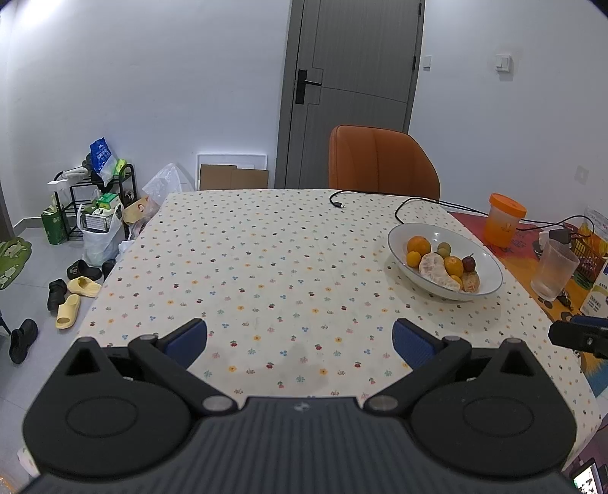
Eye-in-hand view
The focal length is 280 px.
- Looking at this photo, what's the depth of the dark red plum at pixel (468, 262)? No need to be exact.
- 39 cm
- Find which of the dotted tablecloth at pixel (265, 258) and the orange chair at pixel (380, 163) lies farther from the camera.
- the orange chair
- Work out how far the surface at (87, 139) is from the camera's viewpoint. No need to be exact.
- 143 cm
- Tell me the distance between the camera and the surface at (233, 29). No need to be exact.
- 126 cm
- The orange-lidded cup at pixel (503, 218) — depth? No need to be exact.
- 52 cm
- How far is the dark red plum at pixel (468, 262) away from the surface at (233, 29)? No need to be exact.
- 175 cm
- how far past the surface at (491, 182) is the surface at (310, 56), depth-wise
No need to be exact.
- 37 cm
